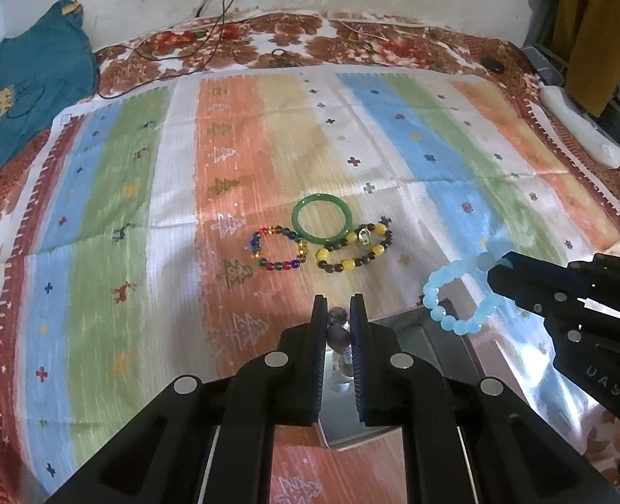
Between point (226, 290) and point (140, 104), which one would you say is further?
point (140, 104)

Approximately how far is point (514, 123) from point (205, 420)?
0.86 metres

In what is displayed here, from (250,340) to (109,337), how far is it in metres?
0.16

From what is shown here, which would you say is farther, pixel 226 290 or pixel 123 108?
pixel 123 108

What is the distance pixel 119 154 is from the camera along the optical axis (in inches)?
15.81

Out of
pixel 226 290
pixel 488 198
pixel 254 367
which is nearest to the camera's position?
pixel 254 367

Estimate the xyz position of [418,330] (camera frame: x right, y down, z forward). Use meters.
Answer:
(0.107, 0.079, 0.270)

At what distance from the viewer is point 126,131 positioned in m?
0.43

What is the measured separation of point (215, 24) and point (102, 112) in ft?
1.52

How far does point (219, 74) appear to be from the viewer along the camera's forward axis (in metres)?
0.56

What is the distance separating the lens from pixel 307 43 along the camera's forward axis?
662 millimetres

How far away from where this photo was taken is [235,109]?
0.48 metres

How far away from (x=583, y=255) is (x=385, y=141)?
0.42 metres

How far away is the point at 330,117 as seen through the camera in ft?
1.58

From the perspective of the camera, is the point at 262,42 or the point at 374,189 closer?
the point at 374,189

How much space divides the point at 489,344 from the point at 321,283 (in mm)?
198

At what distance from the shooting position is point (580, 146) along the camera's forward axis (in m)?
0.59

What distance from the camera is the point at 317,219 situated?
14.09 inches

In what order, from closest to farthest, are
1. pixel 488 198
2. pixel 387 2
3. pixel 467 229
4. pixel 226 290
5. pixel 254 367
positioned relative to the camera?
pixel 254 367 < pixel 226 290 < pixel 467 229 < pixel 488 198 < pixel 387 2

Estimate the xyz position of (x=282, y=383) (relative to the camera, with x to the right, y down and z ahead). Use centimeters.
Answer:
(-0.8, 3.6, 7.4)

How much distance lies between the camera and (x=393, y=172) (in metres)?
0.41

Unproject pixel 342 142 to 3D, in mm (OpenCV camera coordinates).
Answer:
(51, -175, 441)

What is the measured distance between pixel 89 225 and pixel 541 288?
480 mm
